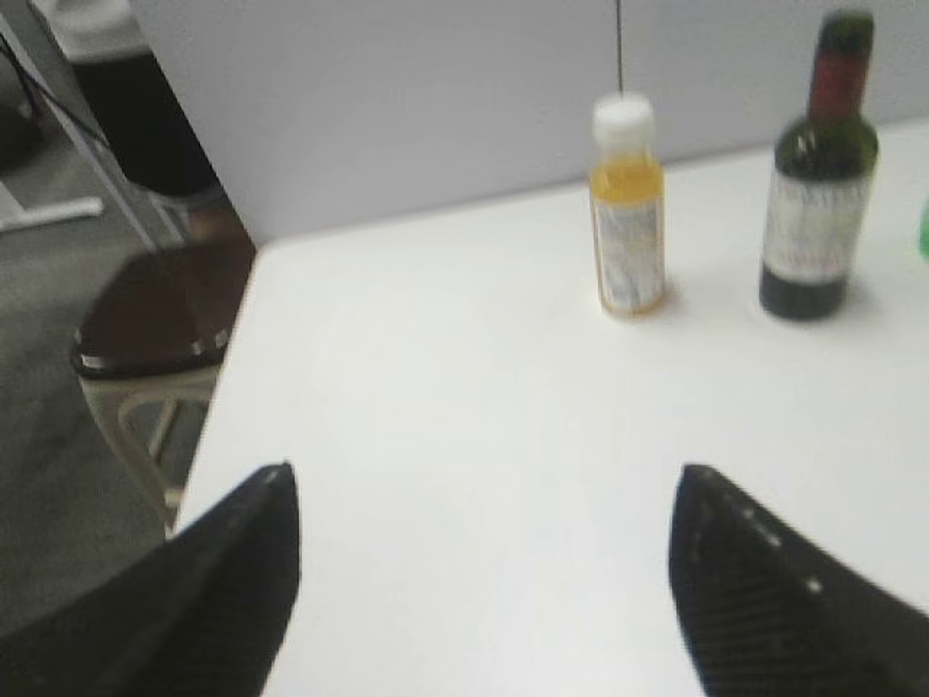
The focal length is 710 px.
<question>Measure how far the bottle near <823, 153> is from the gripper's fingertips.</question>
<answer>357 mm</answer>
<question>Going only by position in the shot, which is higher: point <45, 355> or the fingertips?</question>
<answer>point <45, 355></answer>
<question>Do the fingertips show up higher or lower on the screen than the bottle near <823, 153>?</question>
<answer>lower</answer>
